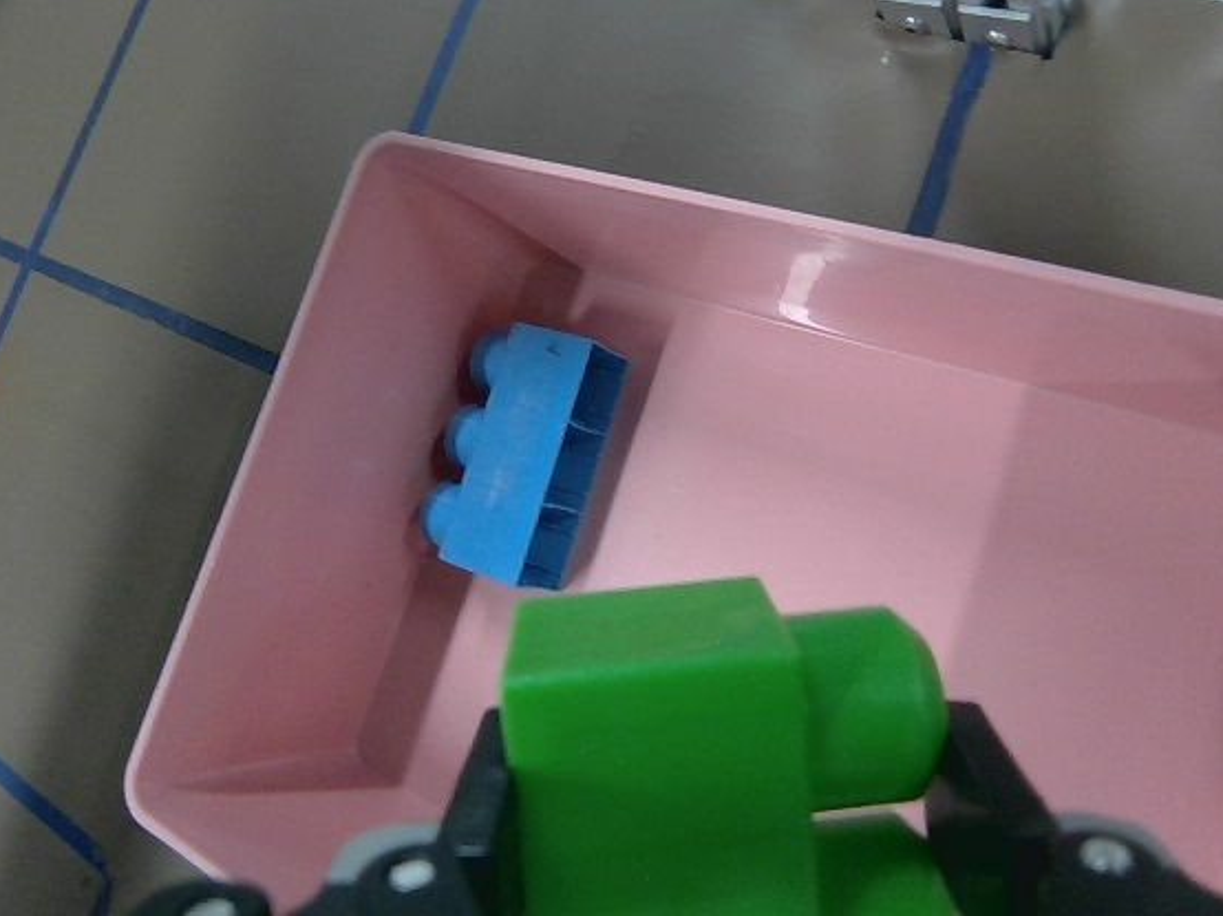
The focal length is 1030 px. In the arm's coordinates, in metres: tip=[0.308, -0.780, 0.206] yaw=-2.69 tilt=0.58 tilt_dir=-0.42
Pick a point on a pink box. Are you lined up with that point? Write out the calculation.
Pink box: pixel (1082, 473)
Going straight down, the gripper lands at: (728, 755)
Offset right in the image ≈ 0.056 m
Offset up in the image ≈ 0.081 m
Image right, in the arm's axes = (cos(yaw), sin(yaw)) = (cos(-2.69), sin(-2.69)) = (-0.900, -0.436)
Image up, in the arm's axes = (-sin(yaw), cos(yaw)) = (0.436, -0.900)
Move = offset right × image right + offset up × image up = 0.056 × (-0.900, -0.436) + 0.081 × (0.436, -0.900) = (-0.015, -0.097) m
Target = tip + move = (0.308, -0.780) + (-0.015, -0.097) = (0.293, -0.877) m
Distance to move = √((-0.015)² + (-0.097)²) = 0.098 m
Lined up (within 0.02 m)? 0.098 ≥ 0.02, so no
